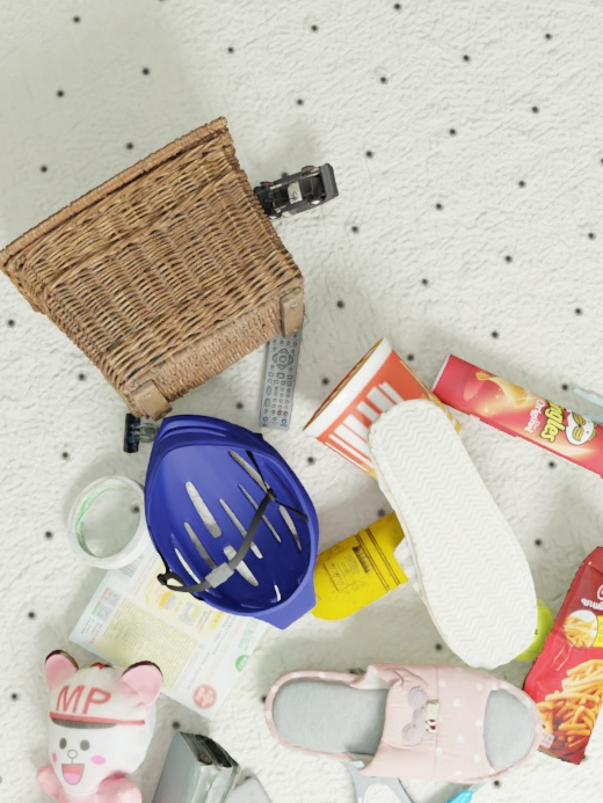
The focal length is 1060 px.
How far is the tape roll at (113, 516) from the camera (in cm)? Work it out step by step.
Opposite edges: (107, 476), (107, 569)
Physical size across the line of sight ≈ 9.5 cm
Size in the image = 569 - 476 = 93 px
Distance from the camera = focal length * physical size / size in the image = 1060 * 9.5 / 93 = 108.3 cm
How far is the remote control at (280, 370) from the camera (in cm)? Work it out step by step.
Opposite edges: (297, 324), (284, 429)
Physical size across the line of sight ≈ 11.0 cm
Size in the image = sqrt((297 - 284)^2 + (429 - 324)^2) = 106 px
Distance from the camera = focal length * physical size / size in the image = 1060 * 11.0 / 106 = 110.0 cm
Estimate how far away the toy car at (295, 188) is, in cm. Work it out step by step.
Opposite edges: (260, 204), (334, 176)
Physical size across the line of sight ≈ 8.3 cm
Size in the image = sqrt((334 - 260)^2 + (204 - 176)^2) = 79 px
Distance from the camera = focal length * physical size / size in the image = 1060 * 8.3 / 79 = 111.4 cm
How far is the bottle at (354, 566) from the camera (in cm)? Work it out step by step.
Opposite edges: (393, 513), (314, 615)
Physical size across the line of sight ≈ 13.0 cm
Size in the image = sqrt((393 - 314)^2 + (615 - 513)^2) = 129 px
Distance from the camera = focal length * physical size / size in the image = 1060 * 13.0 / 129 = 106.8 cm
